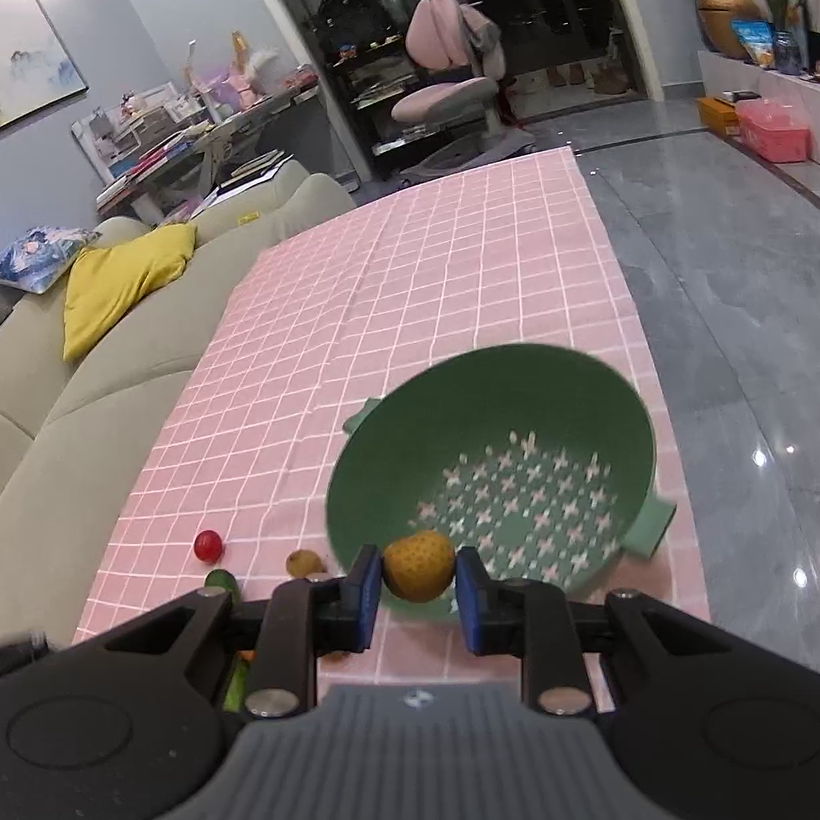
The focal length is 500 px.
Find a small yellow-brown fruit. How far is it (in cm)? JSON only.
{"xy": [417, 566], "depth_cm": 13.1}
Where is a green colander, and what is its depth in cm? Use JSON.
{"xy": [494, 417], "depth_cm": 37.4}
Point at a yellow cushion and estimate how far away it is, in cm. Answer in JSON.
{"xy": [120, 278], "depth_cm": 118.9}
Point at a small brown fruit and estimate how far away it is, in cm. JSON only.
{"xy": [302, 561], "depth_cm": 36.6}
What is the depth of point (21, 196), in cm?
124.5
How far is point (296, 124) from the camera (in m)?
2.343
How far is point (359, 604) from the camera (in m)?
0.097
